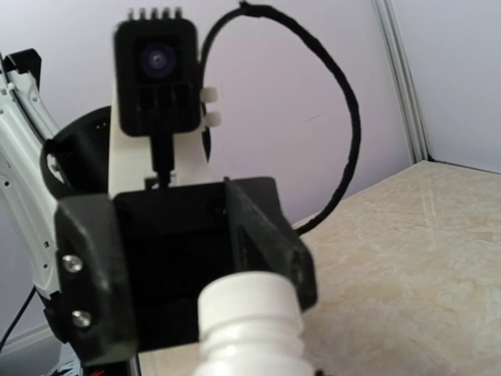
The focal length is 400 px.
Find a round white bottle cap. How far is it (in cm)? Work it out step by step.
Pixel: (253, 294)
Endpoints: (198, 306), (297, 301)
Size in pixels = √((297 − 198)² + (306 − 301)²) = 99 px
Actual size ≈ 2.4 cm
Depth = focal length × actual size / size in pixels = 400 × 2.4 / 99 = 9.7 cm
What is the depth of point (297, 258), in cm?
10.5
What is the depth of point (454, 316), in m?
0.41
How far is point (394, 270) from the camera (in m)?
0.53
